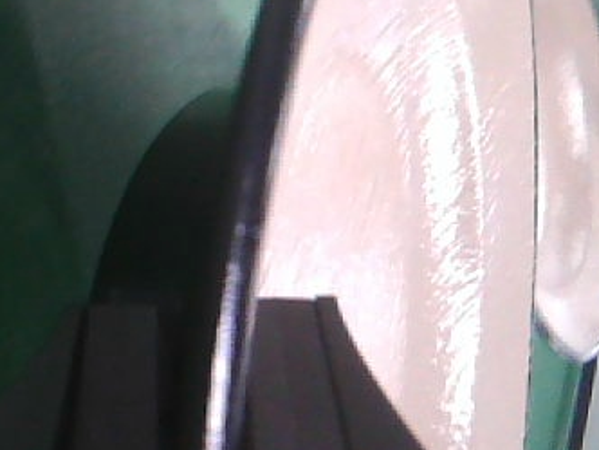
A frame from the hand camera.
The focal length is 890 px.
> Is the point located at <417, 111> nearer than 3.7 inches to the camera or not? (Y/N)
N
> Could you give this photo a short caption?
A close-up from a gripper's camera shows a shiny pale surface beside a dark edge and a green background.
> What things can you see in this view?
I can see dark gripper jaws, a long black edge, glossy pale pinkish surfaces, a dark curved shape and a green background.
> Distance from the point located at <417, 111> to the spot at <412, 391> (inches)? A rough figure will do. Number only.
3
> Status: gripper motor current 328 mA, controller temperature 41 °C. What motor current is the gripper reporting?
The gripper motor current is reported as 328 mA.
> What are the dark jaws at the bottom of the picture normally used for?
They are normally used for gripping and holding objects.
